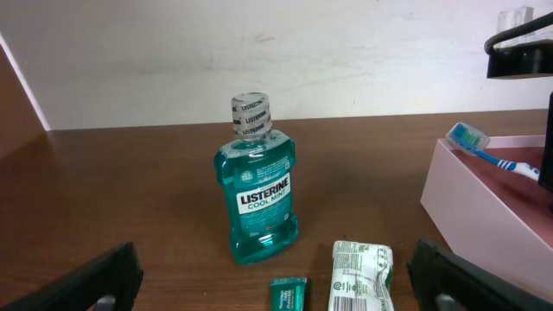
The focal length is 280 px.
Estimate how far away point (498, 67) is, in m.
0.24
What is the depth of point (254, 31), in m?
0.53
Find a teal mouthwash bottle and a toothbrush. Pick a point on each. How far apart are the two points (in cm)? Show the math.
Teal mouthwash bottle: pixel (254, 161), depth ≈ 23.8 cm
Toothbrush: pixel (465, 136), depth ≈ 30.1 cm
Difference across the image ≈ 22.4 cm
Depth difference = 30.1 - 23.8 = 6.3 cm
Distance = sqrt(difference across the image^2 + depth difference^2) = sqrt(22.4^2 + 6.3^2) = 23.3 cm
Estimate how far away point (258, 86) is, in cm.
58.8
